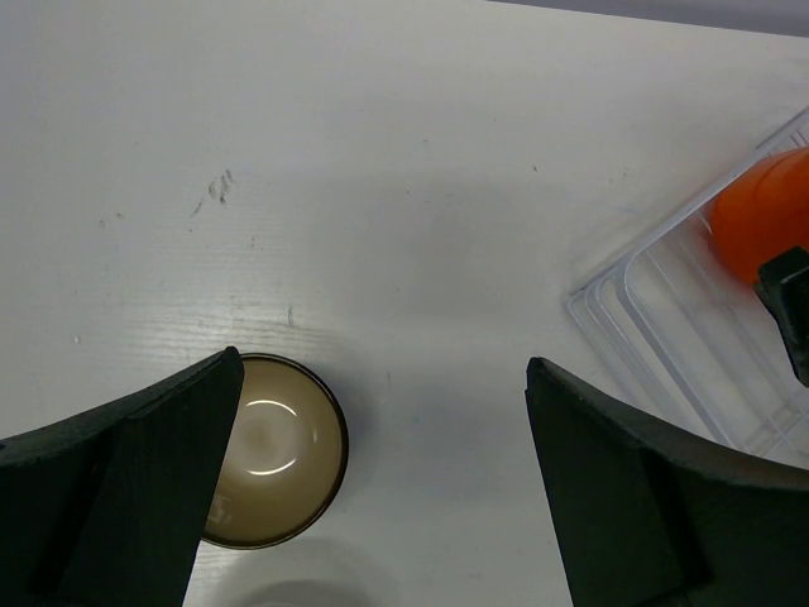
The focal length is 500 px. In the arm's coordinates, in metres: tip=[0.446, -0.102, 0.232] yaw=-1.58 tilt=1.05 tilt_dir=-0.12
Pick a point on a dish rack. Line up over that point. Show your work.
Dish rack: pixel (687, 338)
Going straight down, the gripper lands at: (340, 377)
Offset right in the picture ≈ 0.285 m
Offset up in the picture ≈ 0.036 m
Picture right, in the arm's axes = (cos(yaw), sin(yaw)) = (cos(-1.58), sin(-1.58)) = (-0.009, -1.000)
Picture up, in the arm's axes = (-sin(yaw), cos(yaw)) = (1.000, -0.009)
Move = offset right × picture right + offset up × picture up = 0.285 × (-0.009, -1.000) + 0.036 × (1.000, -0.009) = (0.033, -0.285) m
Goal = tip + move = (0.446, -0.102) + (0.033, -0.285) = (0.479, -0.387) m
Distance to move = √(0.033² + (-0.285)²) = 0.287 m
Already lined up (within 0.02 m)? 0.287 ≥ 0.02, so no
